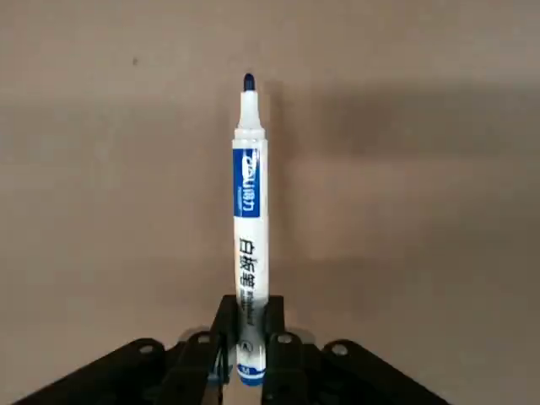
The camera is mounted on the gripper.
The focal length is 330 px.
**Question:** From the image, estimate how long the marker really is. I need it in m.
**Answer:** It's about 0.133 meters long.

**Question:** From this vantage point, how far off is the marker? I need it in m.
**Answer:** It's 0.133 meters away.

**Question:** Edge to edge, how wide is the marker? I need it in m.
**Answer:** Probably around 0.015 meters.

